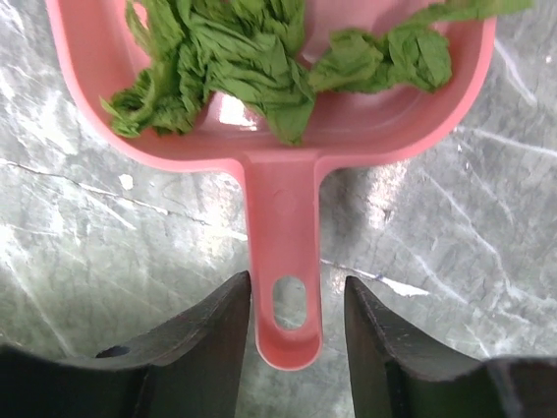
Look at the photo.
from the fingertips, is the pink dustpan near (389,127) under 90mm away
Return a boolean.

true

